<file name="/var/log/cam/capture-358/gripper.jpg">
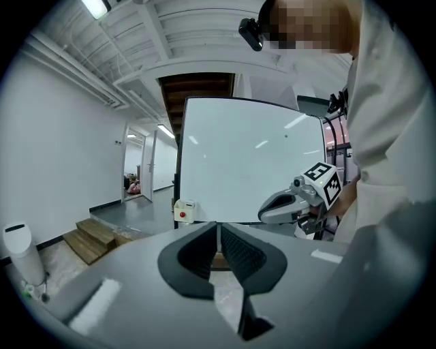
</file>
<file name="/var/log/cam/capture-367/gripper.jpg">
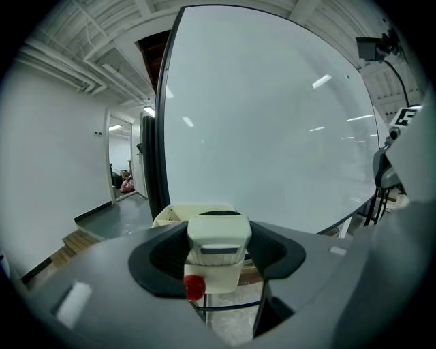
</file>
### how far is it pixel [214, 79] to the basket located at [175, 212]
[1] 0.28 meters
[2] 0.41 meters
1

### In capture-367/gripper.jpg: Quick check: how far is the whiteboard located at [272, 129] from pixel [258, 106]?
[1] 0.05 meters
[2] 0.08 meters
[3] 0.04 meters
1

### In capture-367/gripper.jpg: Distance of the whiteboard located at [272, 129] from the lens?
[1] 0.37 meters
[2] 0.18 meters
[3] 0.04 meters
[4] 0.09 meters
2

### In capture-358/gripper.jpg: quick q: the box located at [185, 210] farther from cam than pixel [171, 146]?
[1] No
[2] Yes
1

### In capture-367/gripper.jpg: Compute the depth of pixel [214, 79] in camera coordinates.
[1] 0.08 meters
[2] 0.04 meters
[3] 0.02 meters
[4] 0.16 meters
4

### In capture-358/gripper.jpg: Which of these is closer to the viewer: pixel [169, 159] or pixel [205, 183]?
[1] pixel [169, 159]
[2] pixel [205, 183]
2

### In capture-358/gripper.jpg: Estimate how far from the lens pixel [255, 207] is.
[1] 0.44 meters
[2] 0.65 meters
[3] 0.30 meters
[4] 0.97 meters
2

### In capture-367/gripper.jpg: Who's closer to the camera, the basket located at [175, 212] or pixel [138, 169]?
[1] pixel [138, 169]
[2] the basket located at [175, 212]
2

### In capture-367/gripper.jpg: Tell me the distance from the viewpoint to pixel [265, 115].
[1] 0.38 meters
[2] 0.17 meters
2

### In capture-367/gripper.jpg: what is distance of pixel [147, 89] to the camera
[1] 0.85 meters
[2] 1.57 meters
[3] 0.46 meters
2

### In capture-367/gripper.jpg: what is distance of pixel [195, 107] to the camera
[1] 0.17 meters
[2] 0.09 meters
1

